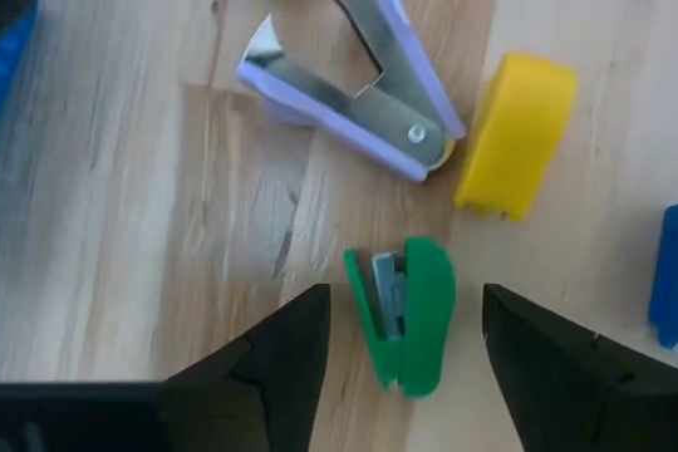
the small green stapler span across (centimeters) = 2.2
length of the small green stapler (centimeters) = 3.5
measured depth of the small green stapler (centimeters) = 9.8
